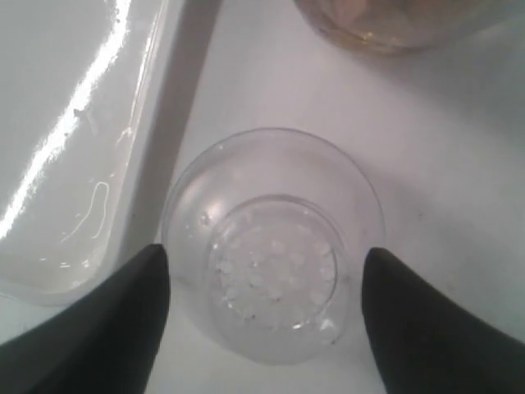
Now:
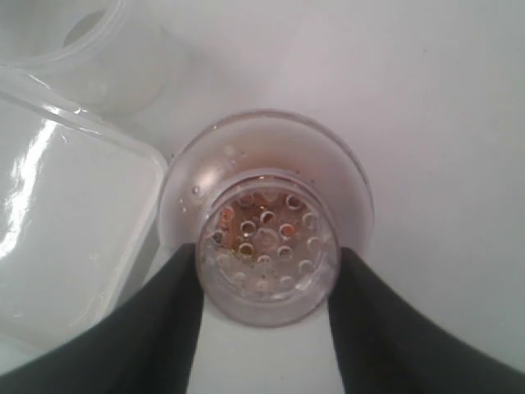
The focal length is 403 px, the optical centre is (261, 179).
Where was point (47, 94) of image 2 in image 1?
out of view
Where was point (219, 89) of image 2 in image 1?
out of view
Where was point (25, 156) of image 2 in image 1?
out of view
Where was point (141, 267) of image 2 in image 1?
[178, 108]
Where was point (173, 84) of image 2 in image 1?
out of view
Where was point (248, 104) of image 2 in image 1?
out of view
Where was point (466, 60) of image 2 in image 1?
out of view
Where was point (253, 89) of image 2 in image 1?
out of view
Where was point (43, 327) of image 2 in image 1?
[20, 234]
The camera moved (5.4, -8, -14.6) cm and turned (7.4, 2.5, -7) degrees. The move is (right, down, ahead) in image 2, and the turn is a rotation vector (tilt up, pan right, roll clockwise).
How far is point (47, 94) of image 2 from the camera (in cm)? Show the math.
Match in image 1: out of view, so can't triangulate
Estimated depth ≈ 31.7 cm
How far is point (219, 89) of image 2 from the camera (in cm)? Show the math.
Match in image 1: out of view, so can't triangulate
Estimated depth ≈ 32.8 cm
